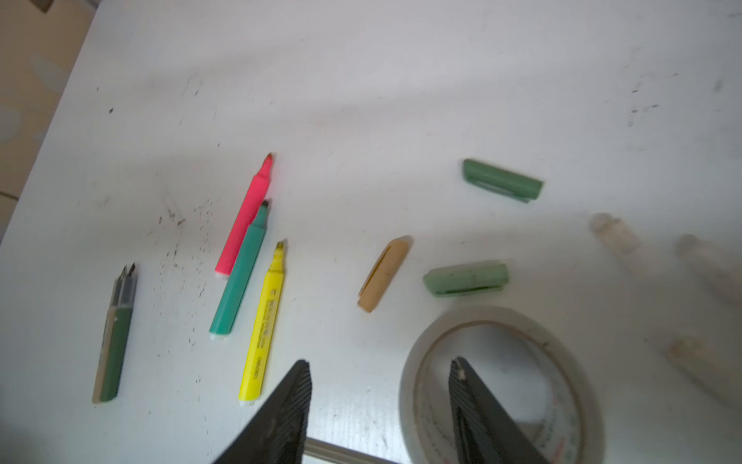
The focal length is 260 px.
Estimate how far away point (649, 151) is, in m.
0.179
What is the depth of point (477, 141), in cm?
21.6
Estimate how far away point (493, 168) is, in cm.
19.6
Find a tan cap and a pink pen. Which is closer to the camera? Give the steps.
Tan cap: at (383, 275), depth: about 19.8 cm
Pink pen: at (244, 217), depth: about 24.8 cm
Comparison: 19.8 < 24.8
Closer: tan cap
